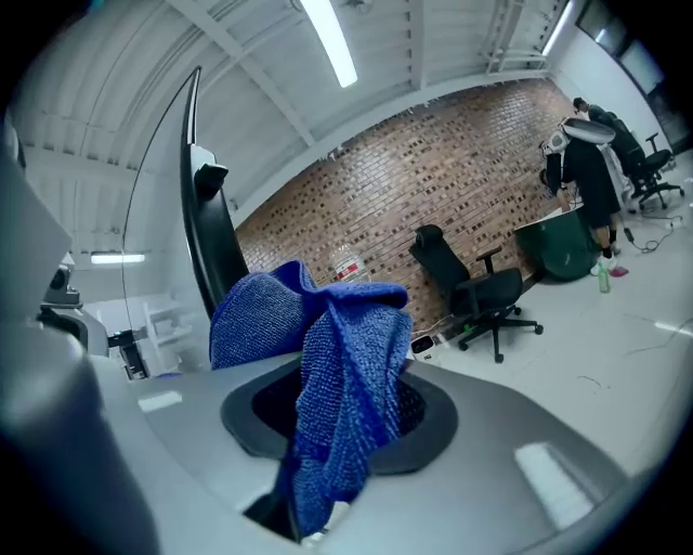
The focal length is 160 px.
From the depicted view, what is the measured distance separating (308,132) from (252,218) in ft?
4.02

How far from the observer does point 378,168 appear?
1.49 metres

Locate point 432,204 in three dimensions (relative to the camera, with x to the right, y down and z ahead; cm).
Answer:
(87.0, -66.3, 137.2)

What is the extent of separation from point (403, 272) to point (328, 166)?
1383mm

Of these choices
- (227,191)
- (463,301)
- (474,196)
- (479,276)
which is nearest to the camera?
(479,276)

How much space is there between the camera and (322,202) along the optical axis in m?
1.66

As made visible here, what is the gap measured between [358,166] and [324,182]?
40.7 cm

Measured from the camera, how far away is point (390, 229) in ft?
4.90

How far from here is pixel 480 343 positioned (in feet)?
3.40

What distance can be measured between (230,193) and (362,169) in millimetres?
1779

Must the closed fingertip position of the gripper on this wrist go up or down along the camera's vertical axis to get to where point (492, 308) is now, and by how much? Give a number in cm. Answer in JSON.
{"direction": "down", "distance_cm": 15.8}

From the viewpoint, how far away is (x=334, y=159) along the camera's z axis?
5.262ft

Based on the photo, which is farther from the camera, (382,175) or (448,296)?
(382,175)

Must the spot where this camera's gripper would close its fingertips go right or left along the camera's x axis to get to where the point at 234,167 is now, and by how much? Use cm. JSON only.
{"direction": "left", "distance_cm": 126.3}

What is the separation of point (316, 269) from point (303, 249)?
0.26 m

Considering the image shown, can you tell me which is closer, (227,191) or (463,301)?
(463,301)

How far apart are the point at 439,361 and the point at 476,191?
160.1 centimetres

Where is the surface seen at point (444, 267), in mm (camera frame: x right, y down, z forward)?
(798, -55, 1142)

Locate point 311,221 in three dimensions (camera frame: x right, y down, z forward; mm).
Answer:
(-313, -563, 1698)

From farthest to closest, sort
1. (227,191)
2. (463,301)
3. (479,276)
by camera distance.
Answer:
(227,191), (463,301), (479,276)

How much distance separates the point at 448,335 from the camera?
1.37 meters

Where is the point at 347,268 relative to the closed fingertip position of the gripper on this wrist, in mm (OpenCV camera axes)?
(57, -101, 1184)

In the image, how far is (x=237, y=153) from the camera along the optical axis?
4.673 feet

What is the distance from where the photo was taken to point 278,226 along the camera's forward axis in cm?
180.7

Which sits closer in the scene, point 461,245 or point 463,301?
point 463,301

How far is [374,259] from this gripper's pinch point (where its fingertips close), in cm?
149.0

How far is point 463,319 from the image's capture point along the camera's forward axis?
132.8cm
